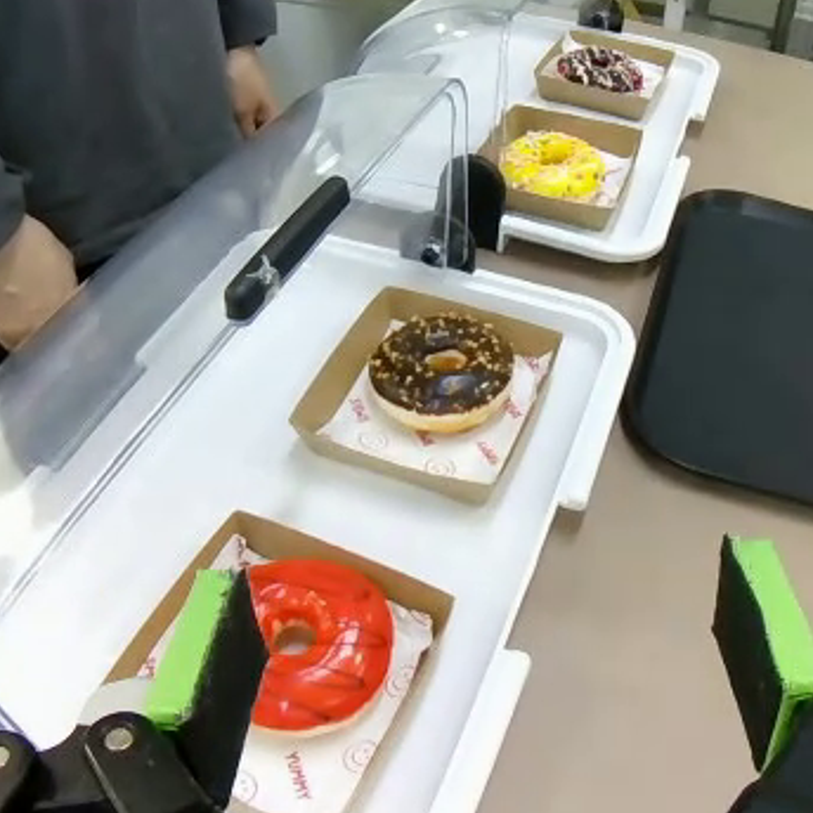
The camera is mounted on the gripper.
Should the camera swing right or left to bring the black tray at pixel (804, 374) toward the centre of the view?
right

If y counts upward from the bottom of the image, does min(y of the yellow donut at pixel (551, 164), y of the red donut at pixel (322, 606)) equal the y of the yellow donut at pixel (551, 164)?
no

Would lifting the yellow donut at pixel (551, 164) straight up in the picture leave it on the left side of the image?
no

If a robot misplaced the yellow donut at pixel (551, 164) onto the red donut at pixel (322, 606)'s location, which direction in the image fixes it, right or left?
right

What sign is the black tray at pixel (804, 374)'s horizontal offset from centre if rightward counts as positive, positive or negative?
positive

